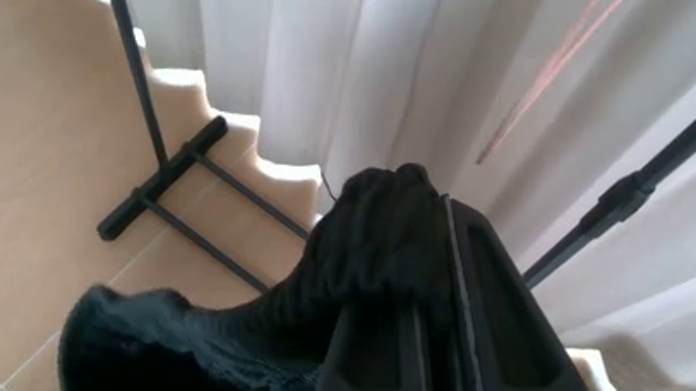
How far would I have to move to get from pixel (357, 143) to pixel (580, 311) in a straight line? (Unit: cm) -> I get 59.0cm.
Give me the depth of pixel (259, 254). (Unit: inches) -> Around 51.4in.
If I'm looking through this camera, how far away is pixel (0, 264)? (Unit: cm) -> 122.0cm.
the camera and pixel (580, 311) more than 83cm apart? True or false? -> true
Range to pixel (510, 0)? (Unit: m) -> It's 0.748m away.
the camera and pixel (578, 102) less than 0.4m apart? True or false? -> false
